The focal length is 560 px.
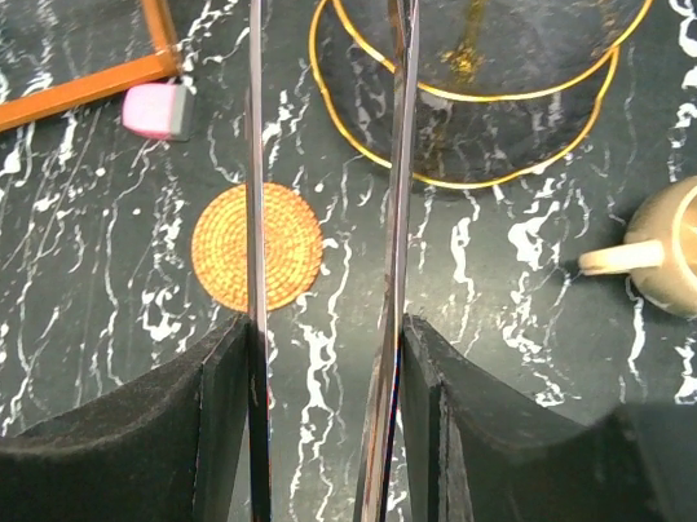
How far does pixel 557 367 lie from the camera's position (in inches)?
17.14

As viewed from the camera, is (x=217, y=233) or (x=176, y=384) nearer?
(x=176, y=384)

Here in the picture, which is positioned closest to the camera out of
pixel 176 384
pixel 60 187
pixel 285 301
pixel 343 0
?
pixel 176 384

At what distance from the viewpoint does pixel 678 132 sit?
45.5cm

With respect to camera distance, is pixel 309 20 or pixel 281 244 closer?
pixel 281 244

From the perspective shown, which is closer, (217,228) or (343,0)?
(343,0)

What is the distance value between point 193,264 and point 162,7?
219 mm

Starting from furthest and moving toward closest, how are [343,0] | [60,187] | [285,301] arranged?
[60,187], [285,301], [343,0]

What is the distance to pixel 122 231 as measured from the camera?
47.0 cm

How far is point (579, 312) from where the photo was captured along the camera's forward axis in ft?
1.444

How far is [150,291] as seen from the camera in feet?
1.516

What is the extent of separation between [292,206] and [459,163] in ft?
0.464

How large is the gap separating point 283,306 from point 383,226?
10.4 centimetres

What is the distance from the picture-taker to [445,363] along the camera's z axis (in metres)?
0.103

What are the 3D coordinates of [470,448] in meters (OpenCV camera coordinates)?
(0.014, 0.021, 0.062)

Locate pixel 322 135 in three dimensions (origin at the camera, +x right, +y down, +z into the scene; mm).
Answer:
(-22, -106, 472)

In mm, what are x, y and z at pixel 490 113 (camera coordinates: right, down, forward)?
(119, -123, 466)

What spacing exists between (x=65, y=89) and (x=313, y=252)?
249mm

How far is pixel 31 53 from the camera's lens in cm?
49.6

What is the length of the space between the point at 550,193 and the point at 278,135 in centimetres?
23.0

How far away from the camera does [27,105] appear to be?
0.466 m

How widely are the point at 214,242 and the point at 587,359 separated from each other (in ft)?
1.022

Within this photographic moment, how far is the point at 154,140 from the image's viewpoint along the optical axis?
48.0 cm
